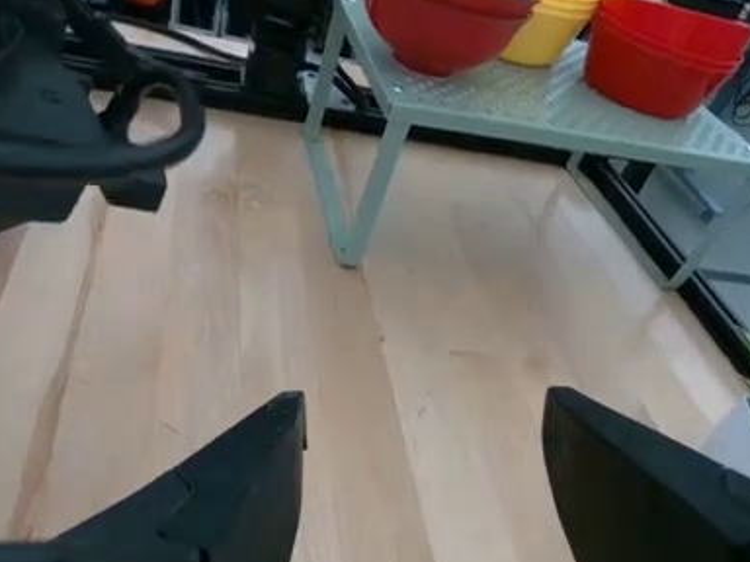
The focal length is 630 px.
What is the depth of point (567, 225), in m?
0.61
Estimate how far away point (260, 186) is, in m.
0.53
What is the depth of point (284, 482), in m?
0.09
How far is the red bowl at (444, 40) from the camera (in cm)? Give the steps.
Real span ≈ 9.0 cm
Edge pixels: (370, 10), (497, 53)
Apparent span = sqrt((497 - 370)^2 + (53 - 10)^2) = 134 px
Distance from the camera = focal length * real span / apparent span = 630 * 9.0 / 134 = 42.3 cm
